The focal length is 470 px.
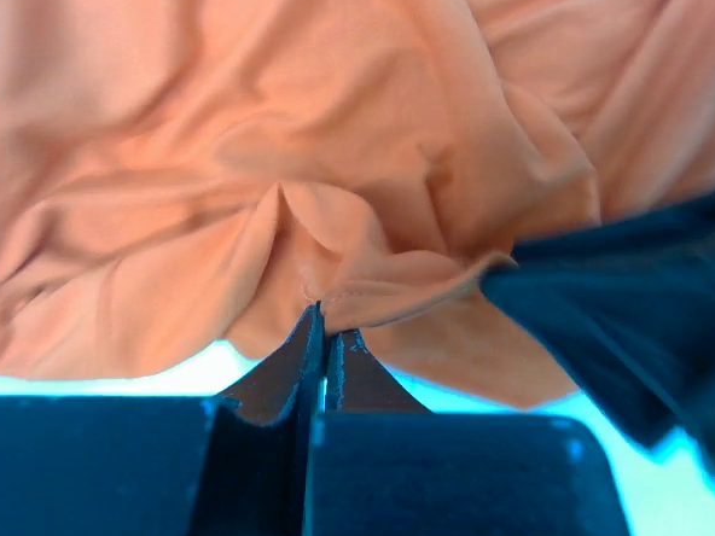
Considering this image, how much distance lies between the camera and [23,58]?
0.621 ft

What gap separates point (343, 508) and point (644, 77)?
243mm

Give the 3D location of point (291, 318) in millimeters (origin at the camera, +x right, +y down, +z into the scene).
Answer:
(-29, 22, 206)

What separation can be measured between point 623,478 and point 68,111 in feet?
1.107

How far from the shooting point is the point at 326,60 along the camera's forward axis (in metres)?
0.212

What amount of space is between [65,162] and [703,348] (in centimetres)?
25.0

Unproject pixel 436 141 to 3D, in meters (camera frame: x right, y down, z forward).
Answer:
(0.037, -0.059, 0.219)

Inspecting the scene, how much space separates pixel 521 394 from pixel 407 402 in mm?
183

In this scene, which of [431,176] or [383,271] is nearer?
[383,271]

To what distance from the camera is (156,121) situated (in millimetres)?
212

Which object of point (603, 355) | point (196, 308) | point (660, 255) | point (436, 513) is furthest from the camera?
point (196, 308)

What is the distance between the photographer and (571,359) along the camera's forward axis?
0.164 metres

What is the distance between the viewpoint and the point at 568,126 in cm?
22.1

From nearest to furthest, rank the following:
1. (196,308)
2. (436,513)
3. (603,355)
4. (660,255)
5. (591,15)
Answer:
(436,513), (660,255), (603,355), (196,308), (591,15)

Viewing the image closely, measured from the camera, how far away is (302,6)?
0.206 meters

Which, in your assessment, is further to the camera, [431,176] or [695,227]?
[431,176]

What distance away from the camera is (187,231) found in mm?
210

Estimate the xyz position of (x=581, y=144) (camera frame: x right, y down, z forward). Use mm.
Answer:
(101, -56, 212)

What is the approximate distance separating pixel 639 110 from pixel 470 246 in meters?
0.098

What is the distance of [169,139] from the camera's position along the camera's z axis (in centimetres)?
21.3

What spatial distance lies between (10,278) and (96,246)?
37mm

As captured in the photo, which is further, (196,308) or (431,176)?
(431,176)

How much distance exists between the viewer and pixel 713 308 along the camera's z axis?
0.122 m
